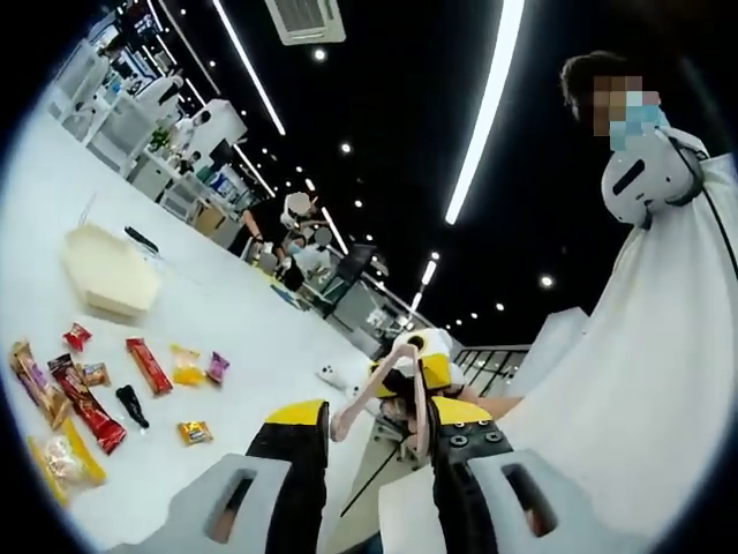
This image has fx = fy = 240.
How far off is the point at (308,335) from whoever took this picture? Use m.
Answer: About 1.10 metres
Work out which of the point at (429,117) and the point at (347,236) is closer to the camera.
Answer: The point at (429,117)
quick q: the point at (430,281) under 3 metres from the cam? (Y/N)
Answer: N
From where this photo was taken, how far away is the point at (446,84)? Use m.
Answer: About 1.70 metres
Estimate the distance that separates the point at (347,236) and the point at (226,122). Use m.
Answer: About 4.19 metres
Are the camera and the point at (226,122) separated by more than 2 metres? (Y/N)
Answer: Y
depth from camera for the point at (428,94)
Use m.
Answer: About 1.93 metres
